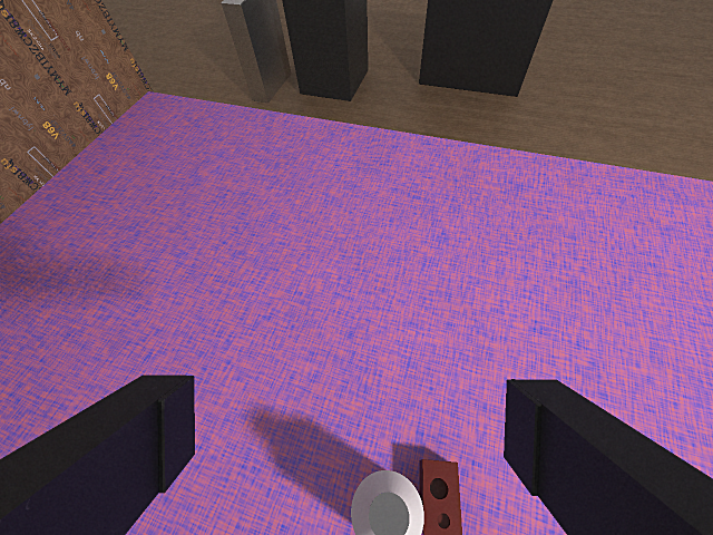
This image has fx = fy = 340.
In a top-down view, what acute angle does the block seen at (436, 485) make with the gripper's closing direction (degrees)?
86 degrees
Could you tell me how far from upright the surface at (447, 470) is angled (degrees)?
90 degrees
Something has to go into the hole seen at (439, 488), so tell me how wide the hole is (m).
0.019m
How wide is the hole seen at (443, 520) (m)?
0.013m
